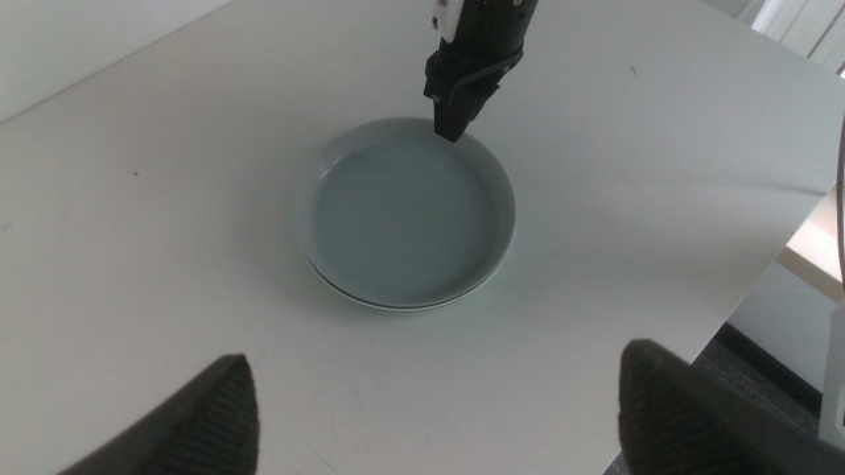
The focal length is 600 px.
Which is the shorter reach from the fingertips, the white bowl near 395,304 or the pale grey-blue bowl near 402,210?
The white bowl.

